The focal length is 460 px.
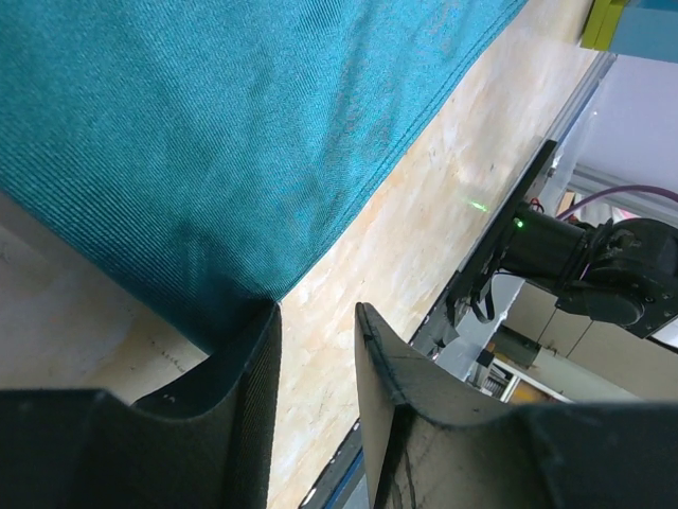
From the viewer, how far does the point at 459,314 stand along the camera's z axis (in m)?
0.427

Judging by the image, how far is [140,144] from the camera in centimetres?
8.1

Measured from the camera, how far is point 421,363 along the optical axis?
3.80 inches

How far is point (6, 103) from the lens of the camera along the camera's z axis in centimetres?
6.0

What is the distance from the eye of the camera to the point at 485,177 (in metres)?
0.323

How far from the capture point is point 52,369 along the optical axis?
91 mm

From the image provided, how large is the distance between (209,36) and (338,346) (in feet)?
0.564

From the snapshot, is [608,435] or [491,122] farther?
[491,122]

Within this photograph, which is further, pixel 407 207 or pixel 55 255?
pixel 407 207

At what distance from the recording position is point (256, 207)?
11.8 cm

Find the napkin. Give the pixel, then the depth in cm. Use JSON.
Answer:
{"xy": [179, 137], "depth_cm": 8.7}

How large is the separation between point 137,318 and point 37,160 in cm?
4.7

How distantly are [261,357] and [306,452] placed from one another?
196mm

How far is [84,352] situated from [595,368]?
4.641 meters

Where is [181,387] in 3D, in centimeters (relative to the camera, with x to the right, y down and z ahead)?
(-2.8, 2.4, 8.0)

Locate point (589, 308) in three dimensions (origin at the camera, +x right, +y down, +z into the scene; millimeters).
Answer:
(204, 44, 381)

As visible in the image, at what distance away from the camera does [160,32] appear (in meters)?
0.075

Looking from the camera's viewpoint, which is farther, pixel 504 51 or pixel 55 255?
pixel 504 51
